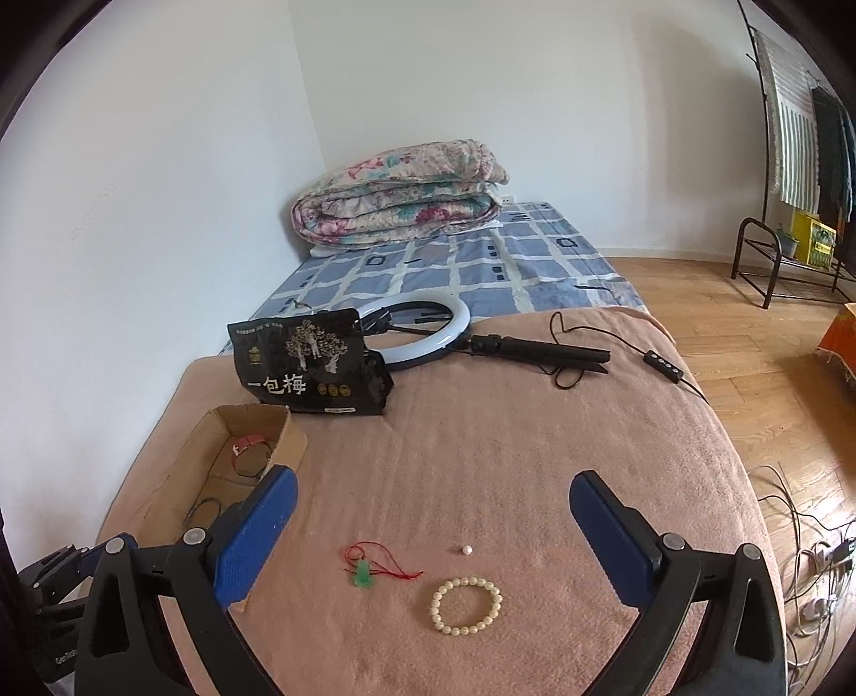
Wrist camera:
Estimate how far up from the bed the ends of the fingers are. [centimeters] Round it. 20 cm
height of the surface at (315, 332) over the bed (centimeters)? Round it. 12 cm
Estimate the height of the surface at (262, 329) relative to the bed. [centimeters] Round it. 13 cm
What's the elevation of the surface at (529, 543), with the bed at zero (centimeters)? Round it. 0 cm
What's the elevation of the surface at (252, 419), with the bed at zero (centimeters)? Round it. 4 cm
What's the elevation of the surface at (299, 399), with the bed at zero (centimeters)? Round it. 3 cm
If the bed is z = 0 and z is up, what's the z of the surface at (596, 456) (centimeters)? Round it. 0 cm
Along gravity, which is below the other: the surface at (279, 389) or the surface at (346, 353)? the surface at (279, 389)
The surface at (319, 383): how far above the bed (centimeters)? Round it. 6 cm
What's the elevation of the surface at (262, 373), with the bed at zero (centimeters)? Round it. 7 cm
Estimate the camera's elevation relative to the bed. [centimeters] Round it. 31 cm
